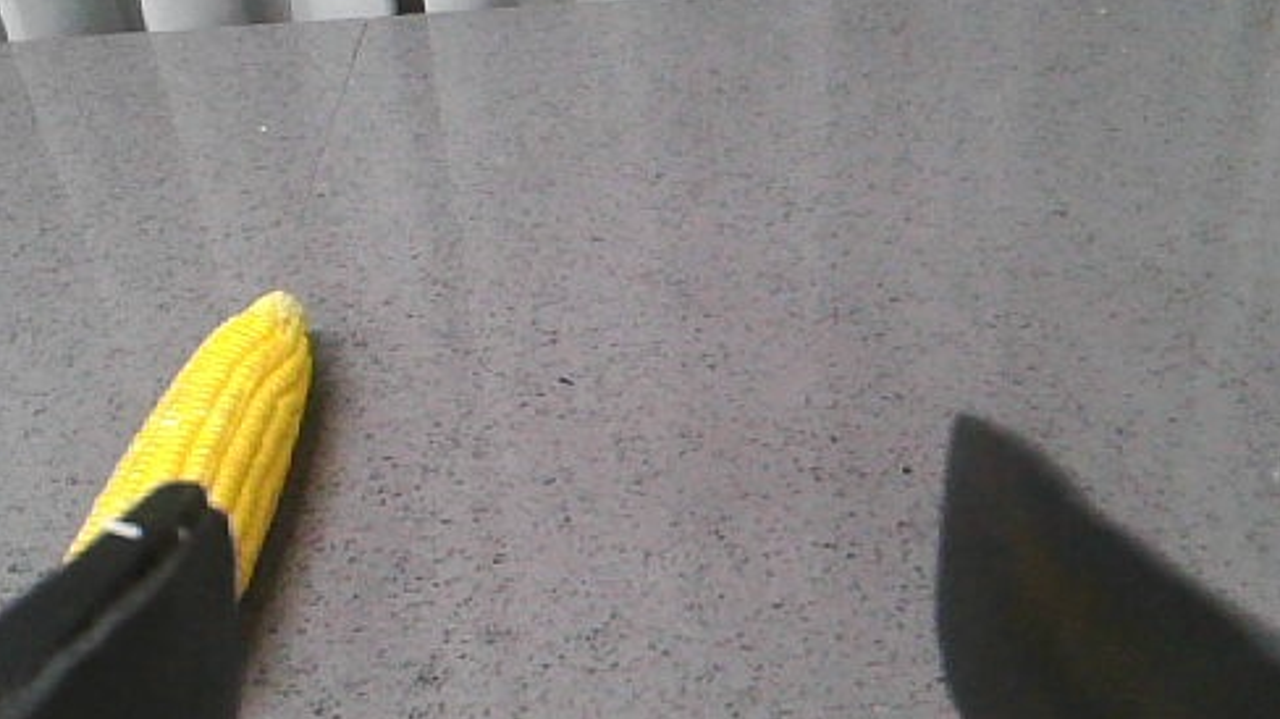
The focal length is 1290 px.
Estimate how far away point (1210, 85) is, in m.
0.636
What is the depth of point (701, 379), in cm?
47.5
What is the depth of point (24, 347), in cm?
52.4
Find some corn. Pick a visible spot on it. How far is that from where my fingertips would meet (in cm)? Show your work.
Where the fingertips would meet: pixel (601, 565), depth ≈ 11.7 cm
Corn: pixel (219, 431), depth ≈ 40.1 cm
Forward = object depth - fingertip depth = 40.1 - 11.7 = 28.4 cm
Right of the fingertips ≈ -11.1 cm
Down from the fingertips ≈ 3.6 cm
Distance = sqrt(forward^2 + right^2 + down^2) = sqrt(28.4^2 + (-11.1)^2 + 3.6^2) = 30.7 cm
